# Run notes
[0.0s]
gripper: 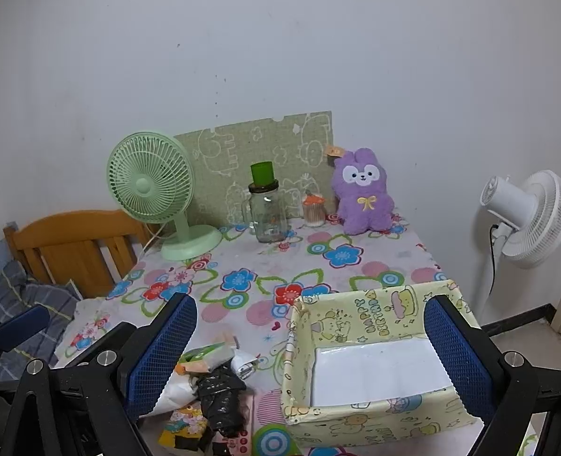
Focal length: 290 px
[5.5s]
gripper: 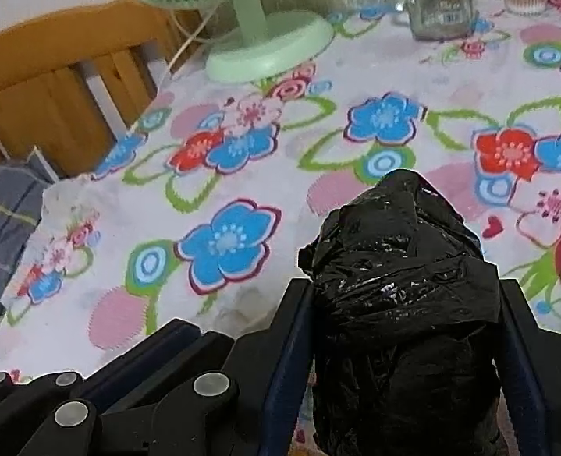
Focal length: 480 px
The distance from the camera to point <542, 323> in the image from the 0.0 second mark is 36.8 inches.
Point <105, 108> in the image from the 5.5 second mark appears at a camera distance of 35.5 inches.
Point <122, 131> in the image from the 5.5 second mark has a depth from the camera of 36.8 inches.
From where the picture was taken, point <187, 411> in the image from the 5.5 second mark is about 3.1 inches away.
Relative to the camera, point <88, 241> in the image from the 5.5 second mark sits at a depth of 17.0 inches.
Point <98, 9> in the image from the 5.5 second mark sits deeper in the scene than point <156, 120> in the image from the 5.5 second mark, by 6.1 inches.
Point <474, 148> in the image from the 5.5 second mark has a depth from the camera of 13.8 inches.
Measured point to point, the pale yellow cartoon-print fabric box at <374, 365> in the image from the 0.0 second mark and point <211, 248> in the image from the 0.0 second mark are 20.2 inches apart.
